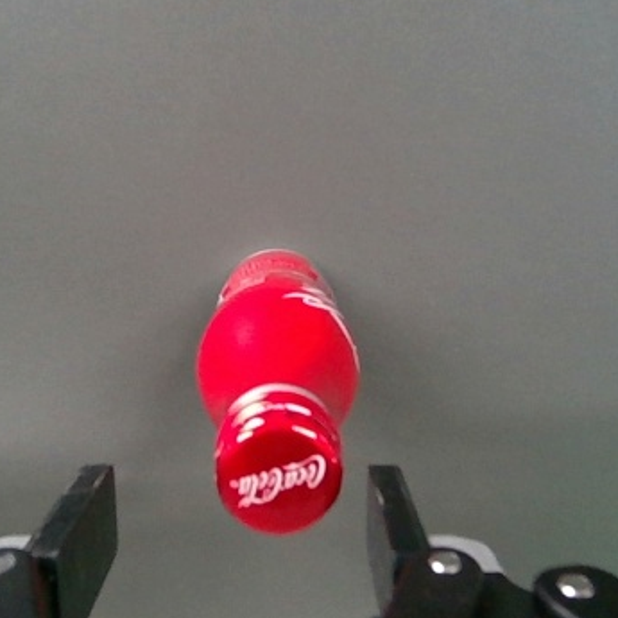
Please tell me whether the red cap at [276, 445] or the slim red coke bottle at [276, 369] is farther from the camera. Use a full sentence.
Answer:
Between the slim red coke bottle at [276, 369] and the red cap at [276, 445], the one that lies farther from the camera is the slim red coke bottle.
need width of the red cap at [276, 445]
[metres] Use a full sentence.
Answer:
The physical width of the red cap at [276, 445] comes out to 0.025 m.
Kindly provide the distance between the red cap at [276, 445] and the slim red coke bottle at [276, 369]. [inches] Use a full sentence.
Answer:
The direct distance between the red cap at [276, 445] and the slim red coke bottle at [276, 369] works out to 1.6 in.
